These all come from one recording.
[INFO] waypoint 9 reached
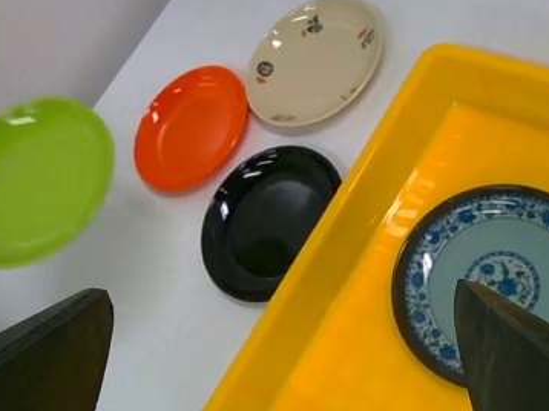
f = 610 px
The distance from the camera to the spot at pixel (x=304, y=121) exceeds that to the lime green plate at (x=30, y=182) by 7.6 cm.
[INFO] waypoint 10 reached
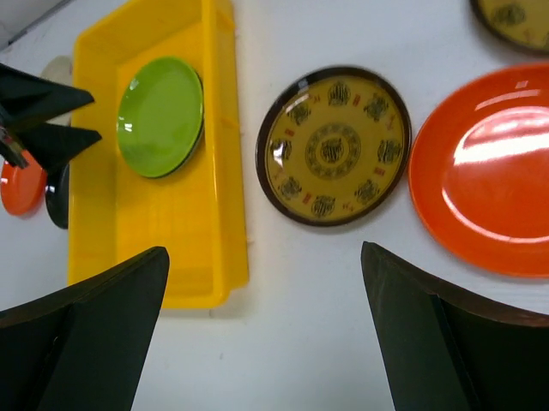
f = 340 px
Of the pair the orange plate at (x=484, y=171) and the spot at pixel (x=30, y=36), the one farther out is the spot at pixel (x=30, y=36).
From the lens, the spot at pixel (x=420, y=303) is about 8.9 cm away.
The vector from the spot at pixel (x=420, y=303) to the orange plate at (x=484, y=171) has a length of 20.8 cm.
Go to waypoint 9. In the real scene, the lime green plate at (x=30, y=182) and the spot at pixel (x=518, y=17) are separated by 43.4 cm, point to point.
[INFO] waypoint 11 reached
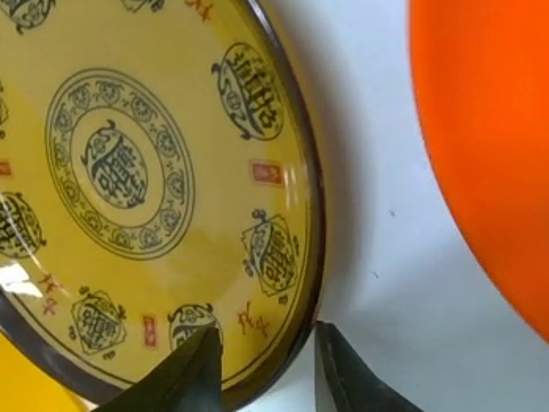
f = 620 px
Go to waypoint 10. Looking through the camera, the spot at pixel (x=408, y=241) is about 27.9 cm away.
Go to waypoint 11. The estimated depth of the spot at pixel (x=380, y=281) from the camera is 14.8 cm.
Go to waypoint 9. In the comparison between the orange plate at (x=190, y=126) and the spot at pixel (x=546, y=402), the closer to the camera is the spot at pixel (x=546, y=402).
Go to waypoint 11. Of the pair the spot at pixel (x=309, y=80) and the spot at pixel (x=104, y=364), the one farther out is the spot at pixel (x=104, y=364).
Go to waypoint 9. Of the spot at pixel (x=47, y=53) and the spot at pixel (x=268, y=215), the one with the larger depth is the spot at pixel (x=47, y=53).
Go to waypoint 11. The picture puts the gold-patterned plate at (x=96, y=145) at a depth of 16.3 cm.
